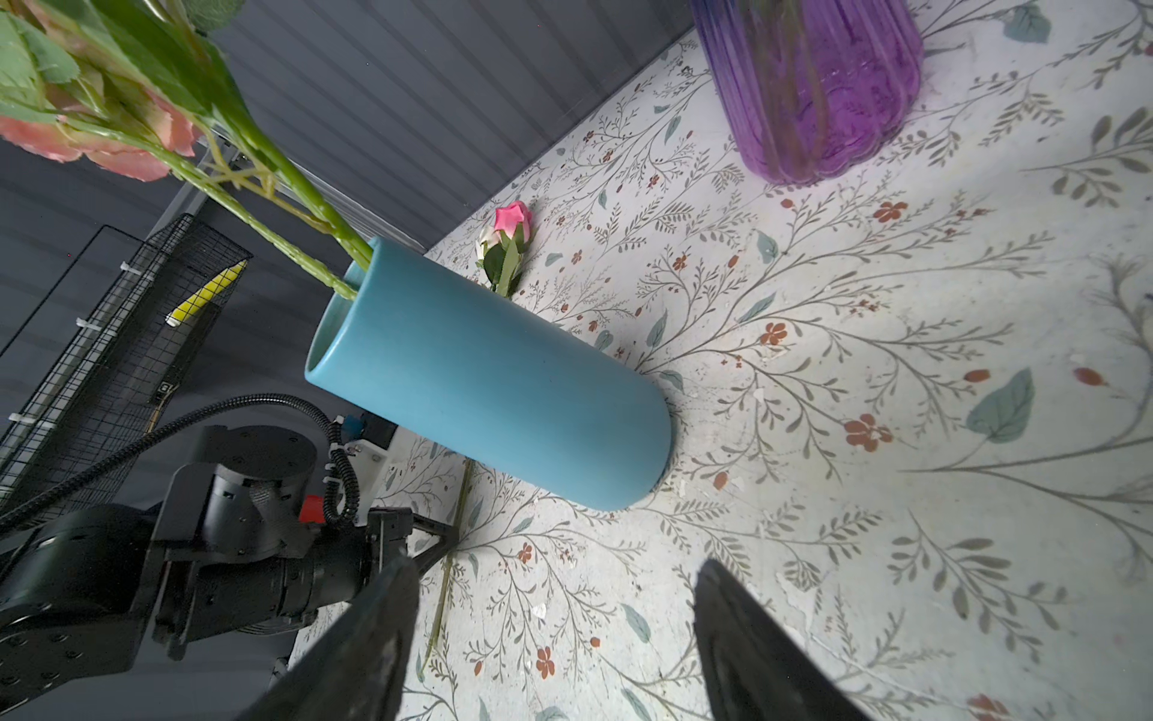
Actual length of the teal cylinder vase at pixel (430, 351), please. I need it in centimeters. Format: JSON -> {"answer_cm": 21.8}
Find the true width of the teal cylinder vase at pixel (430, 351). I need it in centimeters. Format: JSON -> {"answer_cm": 7.9}
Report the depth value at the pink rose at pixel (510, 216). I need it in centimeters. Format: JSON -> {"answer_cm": 55.3}
